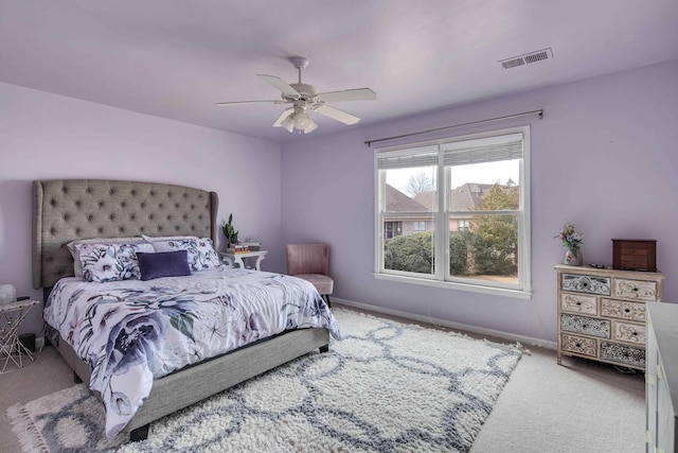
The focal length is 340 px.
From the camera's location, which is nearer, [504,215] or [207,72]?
[207,72]

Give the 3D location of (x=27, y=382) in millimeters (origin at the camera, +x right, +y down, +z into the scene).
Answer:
(-2272, 1134, 2479)

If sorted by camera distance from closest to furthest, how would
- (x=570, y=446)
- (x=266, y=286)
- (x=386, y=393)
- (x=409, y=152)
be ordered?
(x=570, y=446), (x=386, y=393), (x=266, y=286), (x=409, y=152)

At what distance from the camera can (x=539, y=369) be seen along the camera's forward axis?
268 cm

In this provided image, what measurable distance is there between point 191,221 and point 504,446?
3.83 m

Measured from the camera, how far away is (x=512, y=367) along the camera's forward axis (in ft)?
8.87

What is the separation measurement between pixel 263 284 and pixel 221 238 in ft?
6.97

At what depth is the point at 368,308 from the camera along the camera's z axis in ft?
14.5

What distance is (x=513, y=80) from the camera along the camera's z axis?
291 centimetres

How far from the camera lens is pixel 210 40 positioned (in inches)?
88.0

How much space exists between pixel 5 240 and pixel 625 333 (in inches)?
202

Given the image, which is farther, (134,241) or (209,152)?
(209,152)

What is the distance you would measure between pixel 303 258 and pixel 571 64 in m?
3.51

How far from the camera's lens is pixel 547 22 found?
81.0 inches

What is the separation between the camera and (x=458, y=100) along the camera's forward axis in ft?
11.2

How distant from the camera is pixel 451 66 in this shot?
2.63 metres

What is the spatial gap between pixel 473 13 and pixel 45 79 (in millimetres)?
3368

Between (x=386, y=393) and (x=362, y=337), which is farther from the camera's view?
(x=362, y=337)

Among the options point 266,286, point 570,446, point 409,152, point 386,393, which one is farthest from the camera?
point 409,152

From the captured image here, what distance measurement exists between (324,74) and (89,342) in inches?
97.7

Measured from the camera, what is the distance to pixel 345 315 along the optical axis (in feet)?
13.4

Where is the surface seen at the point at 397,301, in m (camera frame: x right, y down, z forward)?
(0.72, 0.92, 4.15)

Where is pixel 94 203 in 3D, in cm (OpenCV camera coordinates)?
(-247, -24, 344)
